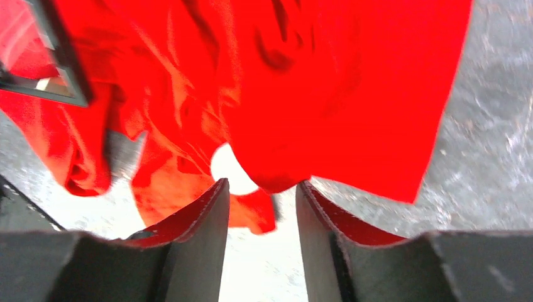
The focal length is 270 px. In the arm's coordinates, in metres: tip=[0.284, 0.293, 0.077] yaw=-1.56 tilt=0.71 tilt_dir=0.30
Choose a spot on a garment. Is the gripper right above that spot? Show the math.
Garment: at (302, 84)
Going straight down, the gripper lands at: (275, 166)
Gap right in the picture: about 0.017 m
Gap up in the picture: about 0.054 m
Picture right, in the arm's axes = (cos(yaw), sin(yaw)) = (cos(-1.56), sin(-1.56)) = (0.011, -1.000)
Picture up, in the arm's axes = (-sin(yaw), cos(yaw)) = (1.000, 0.011)
Move = gap right * picture right + gap up * picture up = 0.017 * (0.011, -1.000) + 0.054 * (1.000, 0.011) = (0.054, -0.016) m
New position = tip + move = (0.284, 0.293) + (0.054, -0.016) = (0.338, 0.277) m
Distance to move = sqrt(0.054^2 + (-0.016)^2) = 0.056 m
Lined up (within 0.02 m)? 0.056 >= 0.02, so no
